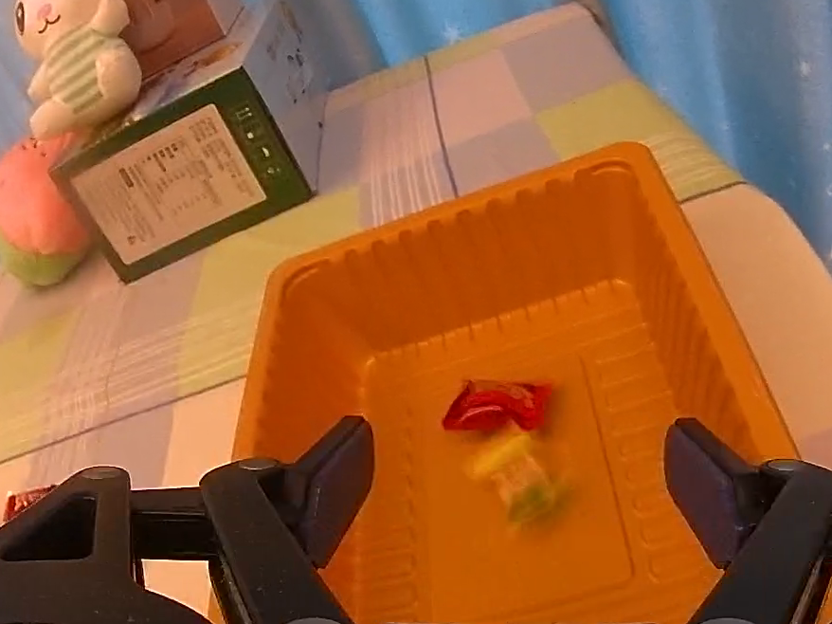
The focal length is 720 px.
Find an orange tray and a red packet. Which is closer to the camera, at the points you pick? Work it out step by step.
Orange tray: pixel (570, 275), depth ~ 38.3 cm
Red packet: pixel (486, 403), depth ~ 32.3 cm
Depths: 32.3 < 38.3
Answer: red packet
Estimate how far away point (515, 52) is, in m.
0.66
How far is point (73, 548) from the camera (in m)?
0.07
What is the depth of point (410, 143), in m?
0.58
